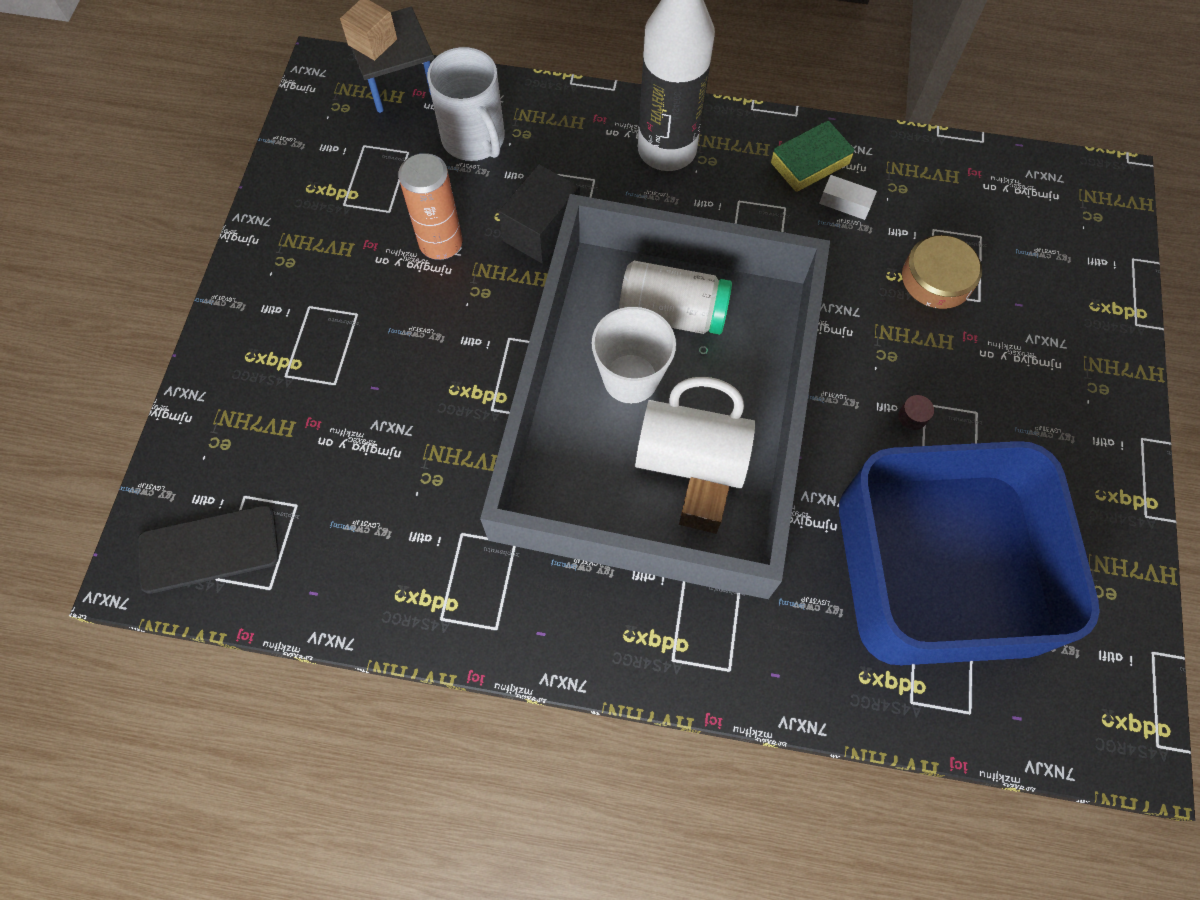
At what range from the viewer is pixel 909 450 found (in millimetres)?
931

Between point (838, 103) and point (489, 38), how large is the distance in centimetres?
84.4

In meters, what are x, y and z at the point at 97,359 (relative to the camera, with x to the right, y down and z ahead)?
(-1.026, -0.185, 1.893)

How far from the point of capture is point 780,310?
1090mm

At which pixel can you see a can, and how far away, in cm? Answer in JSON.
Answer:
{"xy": [941, 271], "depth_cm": 107.5}

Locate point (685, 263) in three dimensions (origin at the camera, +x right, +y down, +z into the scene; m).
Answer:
(0.103, -0.224, 1.114)

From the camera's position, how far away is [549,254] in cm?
111.9

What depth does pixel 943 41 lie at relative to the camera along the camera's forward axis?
189.4 cm

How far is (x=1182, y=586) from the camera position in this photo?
1728mm

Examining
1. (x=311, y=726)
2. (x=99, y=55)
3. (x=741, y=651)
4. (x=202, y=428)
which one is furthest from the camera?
(x=99, y=55)

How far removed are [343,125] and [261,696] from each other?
1001 millimetres

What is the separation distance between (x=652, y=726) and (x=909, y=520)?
31.16 inches

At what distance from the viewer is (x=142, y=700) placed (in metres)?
1.638

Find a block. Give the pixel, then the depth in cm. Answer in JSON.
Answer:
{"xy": [368, 28], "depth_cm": 110.7}

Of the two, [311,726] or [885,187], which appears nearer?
[885,187]

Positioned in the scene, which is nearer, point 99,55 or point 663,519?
point 663,519

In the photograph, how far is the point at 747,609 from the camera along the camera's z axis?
37.74 inches

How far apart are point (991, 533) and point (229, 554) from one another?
80.5cm

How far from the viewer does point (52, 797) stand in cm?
157.6
